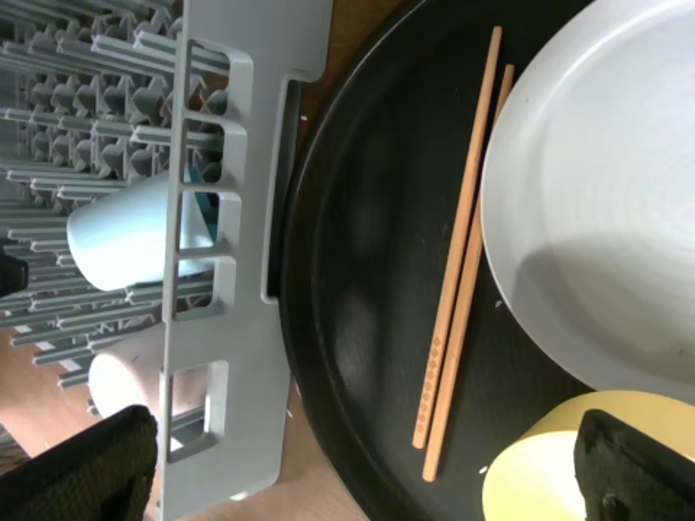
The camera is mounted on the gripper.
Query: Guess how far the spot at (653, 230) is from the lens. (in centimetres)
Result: 20.5 centimetres
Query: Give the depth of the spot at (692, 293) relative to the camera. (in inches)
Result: 7.8 inches
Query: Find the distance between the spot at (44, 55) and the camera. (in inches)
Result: 20.0 inches
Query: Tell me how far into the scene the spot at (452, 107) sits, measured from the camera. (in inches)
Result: 10.2 inches
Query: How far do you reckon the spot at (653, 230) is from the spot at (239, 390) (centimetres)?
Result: 26.6 centimetres
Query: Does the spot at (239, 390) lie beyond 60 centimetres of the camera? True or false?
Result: false
